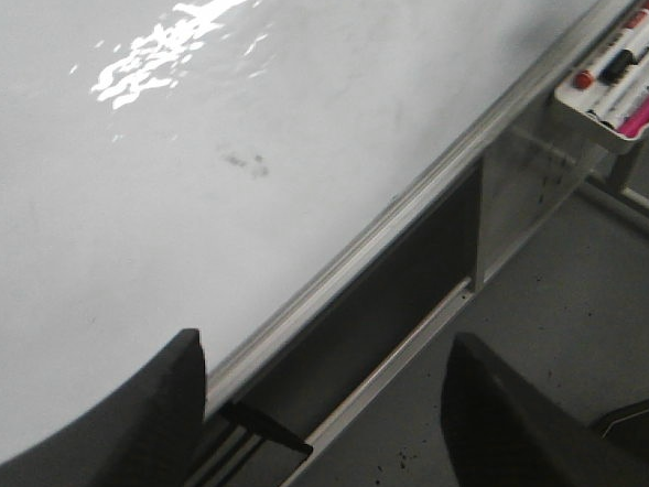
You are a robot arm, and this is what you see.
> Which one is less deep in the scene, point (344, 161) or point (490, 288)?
Point (344, 161)
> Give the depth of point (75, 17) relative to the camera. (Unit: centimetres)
Approx. 23.7 centimetres
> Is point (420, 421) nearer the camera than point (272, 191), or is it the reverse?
Point (272, 191)
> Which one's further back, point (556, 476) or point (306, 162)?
Point (306, 162)
